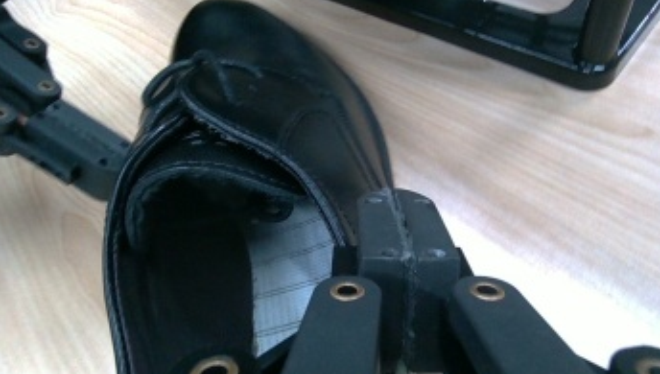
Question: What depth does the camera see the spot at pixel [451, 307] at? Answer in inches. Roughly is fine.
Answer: From where the picture was taken, the spot at pixel [451, 307] is about 3 inches away.

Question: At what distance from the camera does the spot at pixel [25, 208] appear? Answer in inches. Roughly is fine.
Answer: From the lens, the spot at pixel [25, 208] is about 11 inches away.

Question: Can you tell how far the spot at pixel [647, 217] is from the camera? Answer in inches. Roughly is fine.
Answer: The distance from the camera to the spot at pixel [647, 217] is 6 inches.

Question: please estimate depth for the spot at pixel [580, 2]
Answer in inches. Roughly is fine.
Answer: Along the camera's viewing axis, the spot at pixel [580, 2] is 8 inches out.

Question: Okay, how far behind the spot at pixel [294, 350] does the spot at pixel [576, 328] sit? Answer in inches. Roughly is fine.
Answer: Depth-wise, the spot at pixel [576, 328] exceeds the spot at pixel [294, 350] by 4 inches.

